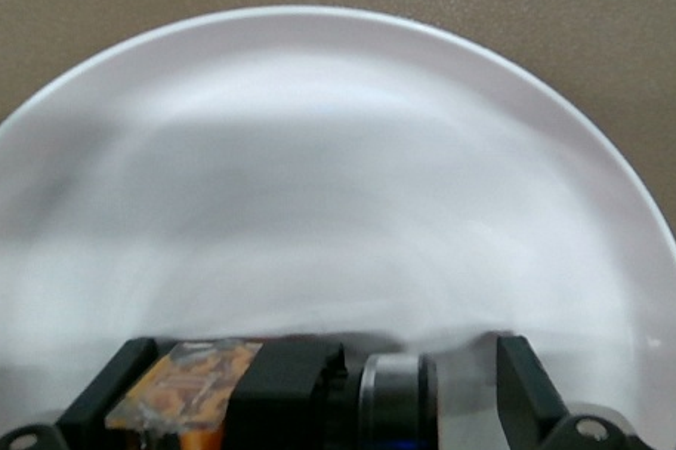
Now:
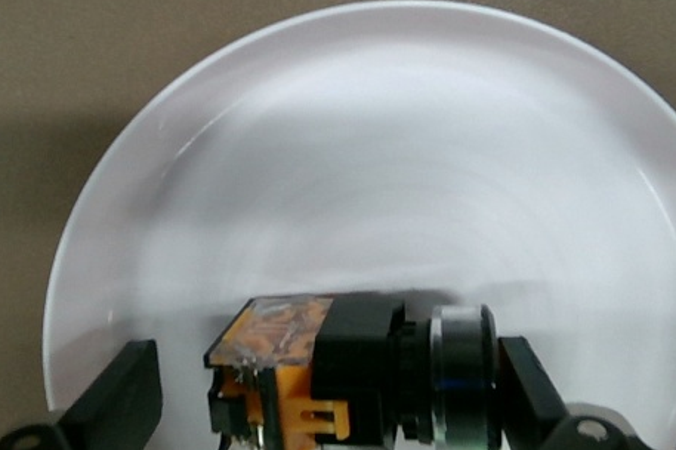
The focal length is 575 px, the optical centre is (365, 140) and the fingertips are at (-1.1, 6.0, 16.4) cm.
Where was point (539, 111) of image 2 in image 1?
[464, 135]
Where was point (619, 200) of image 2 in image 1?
[556, 239]
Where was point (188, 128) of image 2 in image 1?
[72, 136]
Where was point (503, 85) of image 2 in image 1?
[427, 106]
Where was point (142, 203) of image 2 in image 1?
[18, 219]
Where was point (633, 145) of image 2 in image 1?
[570, 179]
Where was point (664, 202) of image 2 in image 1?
[605, 242]
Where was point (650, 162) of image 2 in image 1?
[588, 198]
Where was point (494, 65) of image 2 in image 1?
[416, 84]
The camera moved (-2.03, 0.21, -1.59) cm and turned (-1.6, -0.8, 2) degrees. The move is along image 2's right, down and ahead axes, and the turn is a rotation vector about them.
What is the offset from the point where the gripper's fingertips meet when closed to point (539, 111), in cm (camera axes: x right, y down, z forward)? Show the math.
Match in image 1: (464, 135)
Lens distortion: small
Without the rotation = (464, 135) rotated by (1.6, 0.8, -2) degrees = (472, 115)
Parallax in x = 472 − 539 = -67 px
Pixels from centre = 472 − 365 = 107 px
Depth = (focal length × move right − pixels from centre × move ahead) ÷ parallax = (575 × (-2.03) − 107 × (-1.59)) ÷ (-67) = (-1167.25 − (-170.13)) ÷ (-67) = -997.12 ÷ (-67) = 14.9 cm
Right of the camera = (x − centre x) × depth ÷ focal length = (539 − 365) × 14.9 ÷ 575 = 4.5 cm
Down from the camera = (y − centre y) × depth ÷ focal length = (111 − 140) × 14.9 ÷ 575 = -0.8 cm
Offset = (right, down, depth) − fingertips = (4.5, -0.8, 14.9) − (-1.1, 6.0, 16.4) = (5.6, -6.8, -1.5) cm
Is that point where the fingertips would close? no
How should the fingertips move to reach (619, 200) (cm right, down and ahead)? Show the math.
Match in image 1: (556, 239)
Lens distortion: small
Without the rotation = (556, 239) rotated by (1.6, 0.8, -2) degrees = (567, 216)
Parallax in x = 567 − 619 = -52 px
Pixels from centre = 567 − 365 = 202 px
Depth = (focal length × move right − pixels from centre × move ahead) ÷ parallax = (575 × (-2.03) − 202 × (-1.59)) ÷ (-52) = (-1167.25 − (-321.18)) ÷ (-52) = -846.07 ÷ (-52) = 16.3 cm
Right of the camera = (x − centre x) × depth ÷ focal length = (619 − 365) × 16.3 ÷ 575 = 7.2 cm
Down from the camera = (y − centre y) × depth ÷ focal length = (200 − 140) × 16.3 ÷ 575 = 1.7 cm
Offset = (right, down, depth) − fingertips = (7.2, 1.7, 16.3) − (-1.1, 6.0, 16.4) = (8.3, -4.3, -0.1) cm
Is that point where the fingertips would close? no
